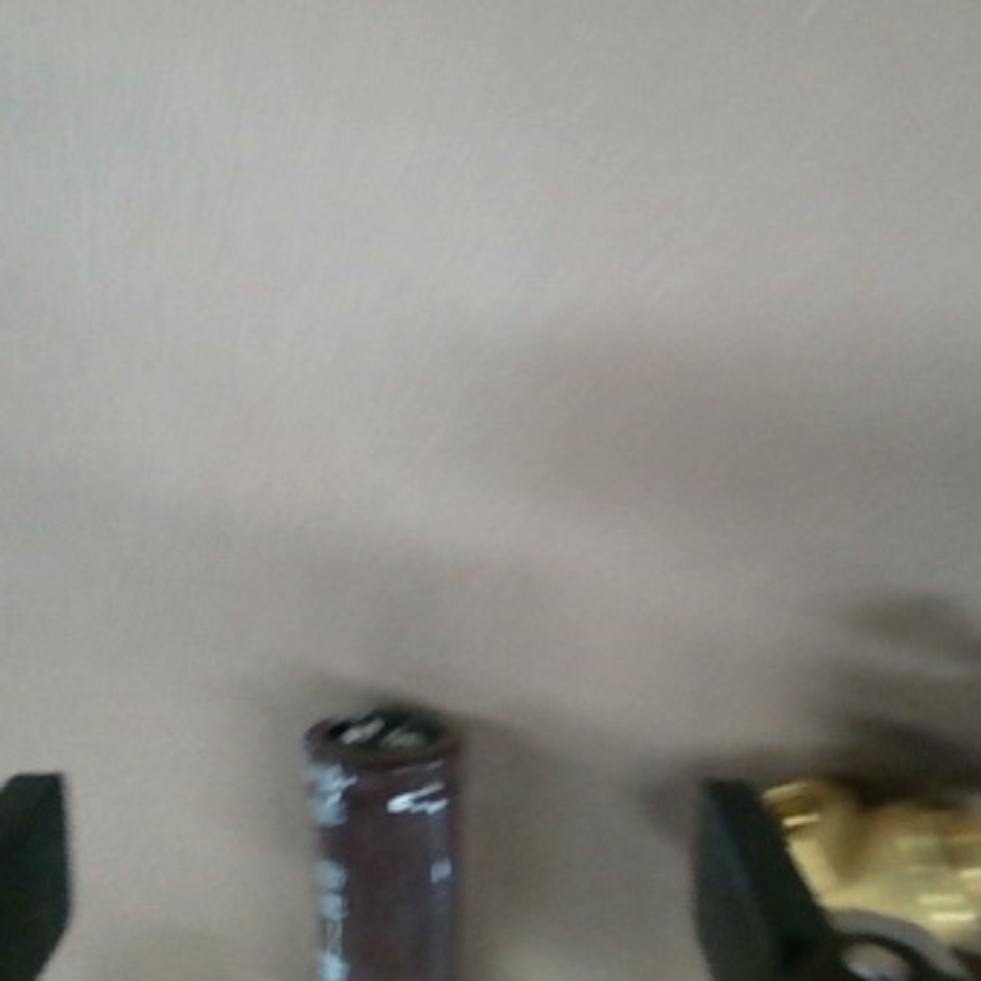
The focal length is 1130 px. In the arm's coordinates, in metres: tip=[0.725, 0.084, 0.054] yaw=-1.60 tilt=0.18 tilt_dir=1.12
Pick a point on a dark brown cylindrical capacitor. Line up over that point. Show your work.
Dark brown cylindrical capacitor: pixel (389, 762)
Spot straight below the gripper: (419, 779)
Gap right in the picture ≈ -0.005 m
Gap up in the picture ≈ 0.003 m
Picture right, in the arm's axes = (cos(yaw), sin(yaw)) = (cos(-1.60), sin(-1.60)) = (-0.029, -1.000)
Picture up, in the arm's axes = (-sin(yaw), cos(yaw)) = (1.000, -0.029)
Move = gap right × picture right + gap up × picture up = -0.005 × (-0.029, -1.000) + 0.003 × (1.000, -0.029) = (0.003, 0.005) m
Goal = tip + move = (0.725, 0.084) + (0.003, 0.005) = (0.728, 0.089) m
Length of the move = √(0.003² + 0.005²) = 0.006 m
Lined up already (within 0.02 m)? 0.006 < 0.02, so yes
